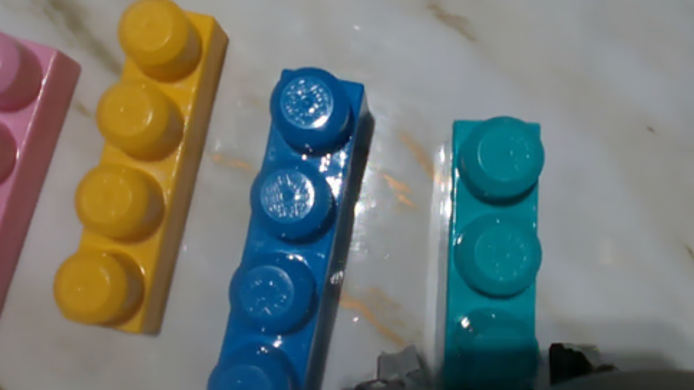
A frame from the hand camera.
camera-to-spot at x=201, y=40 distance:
10 inches
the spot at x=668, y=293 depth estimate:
10 inches
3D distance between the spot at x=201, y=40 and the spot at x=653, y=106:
7 inches
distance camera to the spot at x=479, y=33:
11 inches
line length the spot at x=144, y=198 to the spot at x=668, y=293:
8 inches
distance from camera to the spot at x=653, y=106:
10 inches
